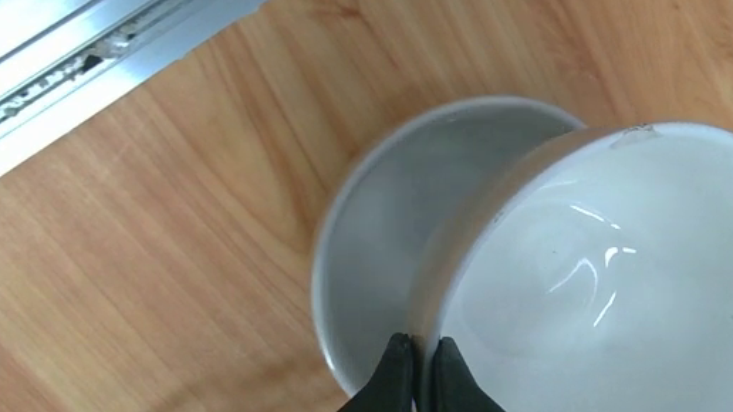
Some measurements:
> Are you pointing at the white bowl @ (618, 284) closely enough that the miss is under 3 cm?
No.
